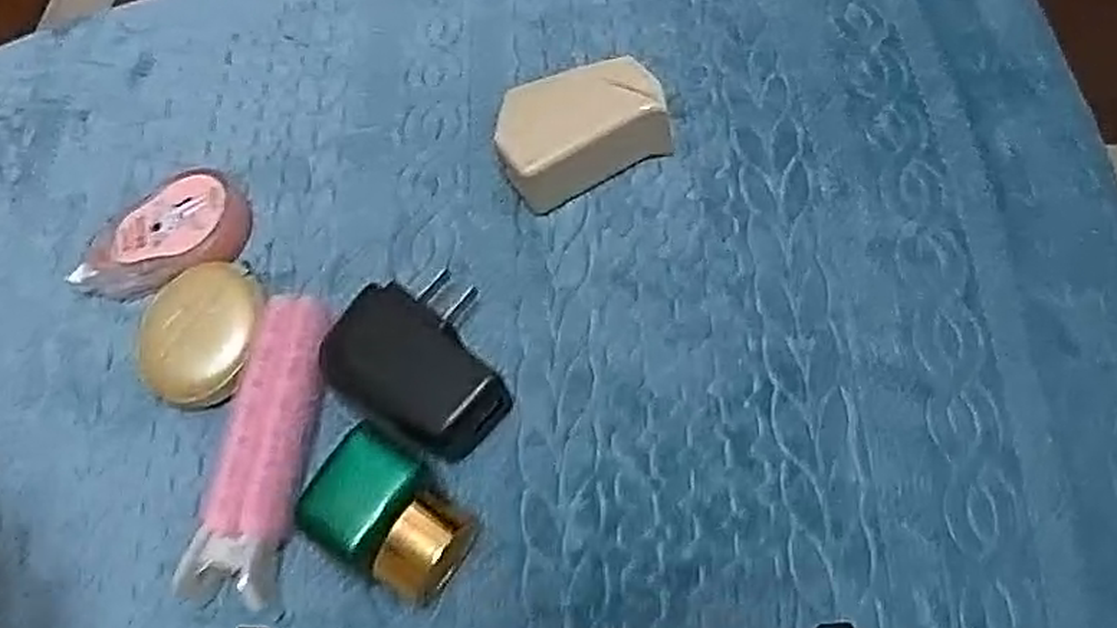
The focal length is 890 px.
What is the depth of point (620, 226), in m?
0.296
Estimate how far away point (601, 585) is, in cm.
25.0
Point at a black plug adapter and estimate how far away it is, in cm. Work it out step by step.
Position in the image: (414, 372)
Opposite edges: (357, 295), (497, 427)
Span in pixels = sqrt((497 - 357)**2 + (427 - 295)**2) = 192 px
True span ~ 6.1 cm
Depth = focal length * true span / span in pixels = 890 * 6.1 / 192 = 28.3 cm
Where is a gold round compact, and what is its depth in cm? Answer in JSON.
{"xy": [199, 336], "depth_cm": 28.8}
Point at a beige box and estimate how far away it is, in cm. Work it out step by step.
Position in the image: (582, 131)
Opposite edges: (502, 164), (663, 87)
Span in pixels = sqrt((663 - 502)**2 + (164 - 87)**2) = 178 px
True span ~ 6.1 cm
Depth = focal length * true span / span in pixels = 890 * 6.1 / 178 = 30.5 cm
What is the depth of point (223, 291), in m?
0.293
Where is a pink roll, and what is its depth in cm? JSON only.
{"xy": [266, 423], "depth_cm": 26.6}
